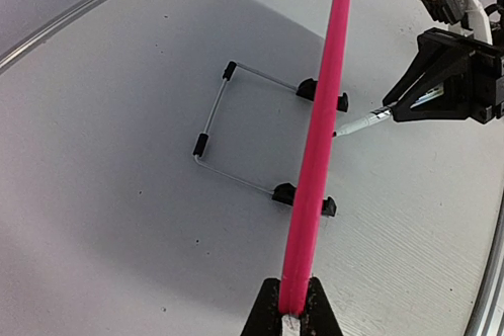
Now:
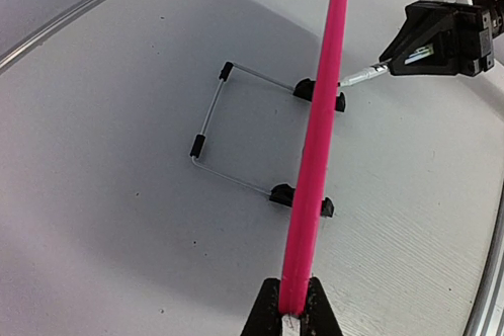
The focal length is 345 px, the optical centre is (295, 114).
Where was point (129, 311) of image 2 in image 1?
[130, 309]
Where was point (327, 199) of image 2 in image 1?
[329, 199]
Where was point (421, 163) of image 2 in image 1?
[423, 164]
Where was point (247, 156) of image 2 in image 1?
[250, 155]
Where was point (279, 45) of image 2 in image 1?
[282, 45]
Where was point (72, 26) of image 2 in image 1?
[75, 25]
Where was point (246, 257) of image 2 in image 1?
[248, 256]
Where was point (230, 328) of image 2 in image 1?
[231, 327]
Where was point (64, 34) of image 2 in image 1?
[67, 33]
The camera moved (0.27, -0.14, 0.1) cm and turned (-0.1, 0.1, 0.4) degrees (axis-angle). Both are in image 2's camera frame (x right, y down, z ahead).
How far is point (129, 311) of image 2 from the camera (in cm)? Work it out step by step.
In image 1: (130, 309)
Lens distortion: too large to triangulate
Depth by eye ≈ 27.7 cm
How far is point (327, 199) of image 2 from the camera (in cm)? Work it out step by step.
In image 1: (329, 199)
Lens distortion: small
Corrected for the turn = (329, 199) rotated by (0.1, -0.1, -0.4) degrees = (329, 198)
Shift in x = 329 - 327 = 2 px, too small to triangulate
Depth by eye ≈ 38.9 cm
